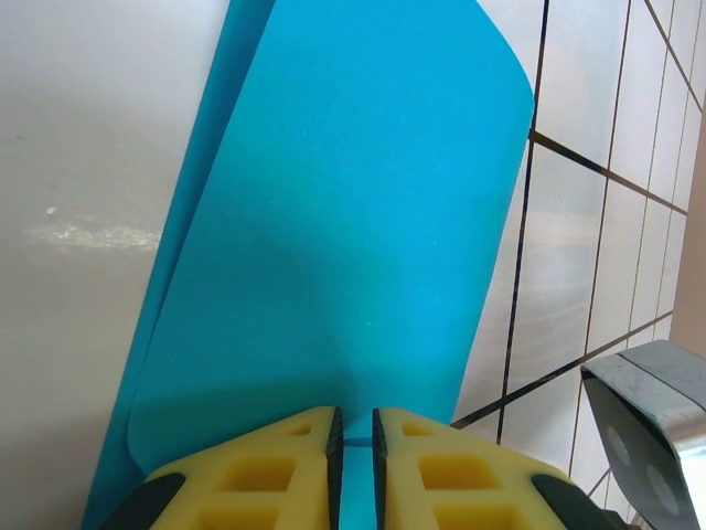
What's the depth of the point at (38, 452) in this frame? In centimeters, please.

approx. 5.9 cm

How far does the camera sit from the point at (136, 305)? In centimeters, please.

approx. 6.6 cm

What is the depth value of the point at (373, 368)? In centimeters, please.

approx. 10.5 cm

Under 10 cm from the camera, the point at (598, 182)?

nope

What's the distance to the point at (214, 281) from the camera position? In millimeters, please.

approx. 73 mm

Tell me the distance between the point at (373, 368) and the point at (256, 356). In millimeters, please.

approx. 34 mm

